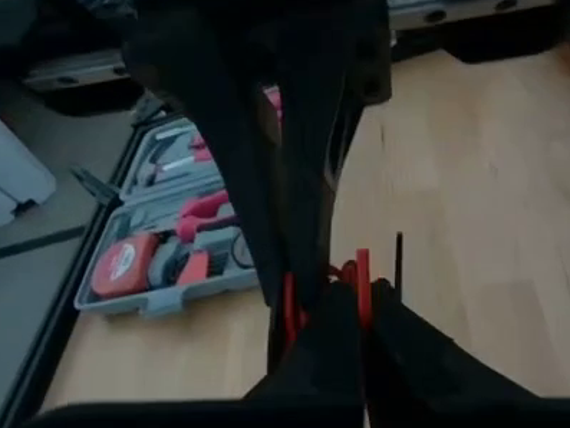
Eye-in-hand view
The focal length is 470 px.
depth order the spot at (152, 114) vs the spot at (78, 343) - farther ... spot at (152, 114)
depth order the spot at (129, 242) vs the spot at (48, 204) - farther ... spot at (48, 204)
depth order the spot at (432, 329) vs the spot at (214, 91) - farther ... spot at (214, 91)
camera-to-spot at (137, 174) distance (metres) ... 0.529
the spot at (78, 343) to the spot at (214, 91) straight line (metres) ... 0.365
3D distance between the spot at (129, 242) and the spot at (137, 174) (metres) ... 0.115
the spot at (152, 114)–the spot at (432, 329) distance (metres) ... 0.590
